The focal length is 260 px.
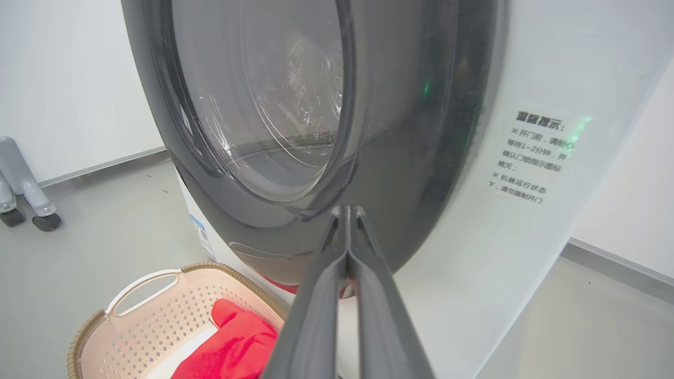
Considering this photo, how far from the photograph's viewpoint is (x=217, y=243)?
0.496 m

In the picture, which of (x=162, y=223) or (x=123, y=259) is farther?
(x=162, y=223)

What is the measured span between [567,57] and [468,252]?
0.121 meters

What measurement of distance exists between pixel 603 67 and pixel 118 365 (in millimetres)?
575

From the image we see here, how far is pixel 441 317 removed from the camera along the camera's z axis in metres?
0.217

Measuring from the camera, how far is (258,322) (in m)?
0.362

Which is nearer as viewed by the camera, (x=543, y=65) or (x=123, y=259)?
(x=543, y=65)

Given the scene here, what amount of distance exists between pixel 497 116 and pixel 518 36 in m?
0.037

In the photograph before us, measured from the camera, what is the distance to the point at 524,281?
160 millimetres

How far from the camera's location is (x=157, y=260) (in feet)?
2.036

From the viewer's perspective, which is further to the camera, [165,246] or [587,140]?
[165,246]

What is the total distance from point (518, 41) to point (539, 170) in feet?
0.214

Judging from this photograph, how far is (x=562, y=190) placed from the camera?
13.0cm

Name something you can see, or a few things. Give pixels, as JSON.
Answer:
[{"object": "washing machine door", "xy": [421, 158]}]

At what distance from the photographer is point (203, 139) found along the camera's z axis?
0.345 m

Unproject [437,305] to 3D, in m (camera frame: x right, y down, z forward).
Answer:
(0.087, 0.084, 0.215)

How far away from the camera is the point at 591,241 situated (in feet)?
1.985

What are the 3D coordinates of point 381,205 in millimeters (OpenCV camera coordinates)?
(30, -1, 163)
